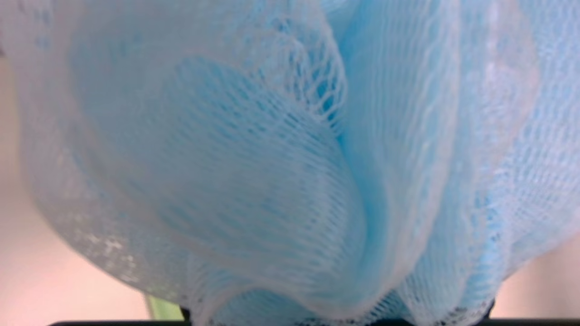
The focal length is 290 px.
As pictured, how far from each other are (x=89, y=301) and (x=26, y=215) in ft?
0.220

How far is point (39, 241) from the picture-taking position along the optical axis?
179 mm

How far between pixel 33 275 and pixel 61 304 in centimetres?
2.5

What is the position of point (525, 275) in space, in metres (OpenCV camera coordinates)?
(0.247, 0.118, 0.299)

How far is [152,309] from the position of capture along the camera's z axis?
20.1 centimetres

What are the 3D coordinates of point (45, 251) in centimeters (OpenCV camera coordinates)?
(-15.1, 5.6, 18.1)

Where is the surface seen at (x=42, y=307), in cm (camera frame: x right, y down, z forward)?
(-15.5, 9.3, 18.4)

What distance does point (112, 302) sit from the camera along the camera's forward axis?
195 millimetres

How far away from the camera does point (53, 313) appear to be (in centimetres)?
18.6

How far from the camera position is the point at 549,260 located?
30.6cm

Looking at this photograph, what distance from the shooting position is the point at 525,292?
30.2cm

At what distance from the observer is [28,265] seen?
0.589ft

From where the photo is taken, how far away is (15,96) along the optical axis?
0.168 meters

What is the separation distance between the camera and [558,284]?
314 mm
